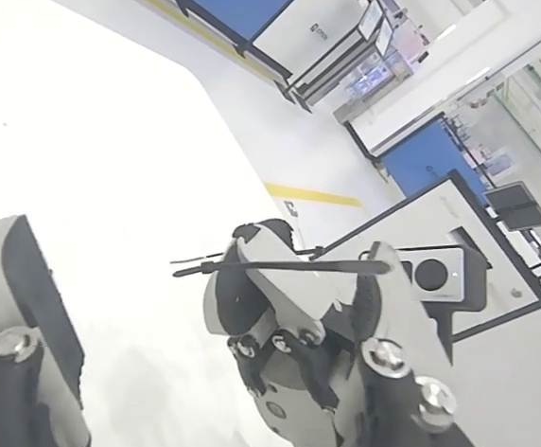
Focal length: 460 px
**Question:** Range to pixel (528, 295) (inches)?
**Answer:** That's 37.3 in.

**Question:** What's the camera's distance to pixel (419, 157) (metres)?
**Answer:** Around 3.930 m.

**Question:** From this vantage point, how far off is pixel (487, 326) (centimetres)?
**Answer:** That's 97.4 cm.

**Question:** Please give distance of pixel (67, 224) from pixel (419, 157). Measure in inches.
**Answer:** Estimated: 153.9 in.

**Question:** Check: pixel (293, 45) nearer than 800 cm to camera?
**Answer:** yes

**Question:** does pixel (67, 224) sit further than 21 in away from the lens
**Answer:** no

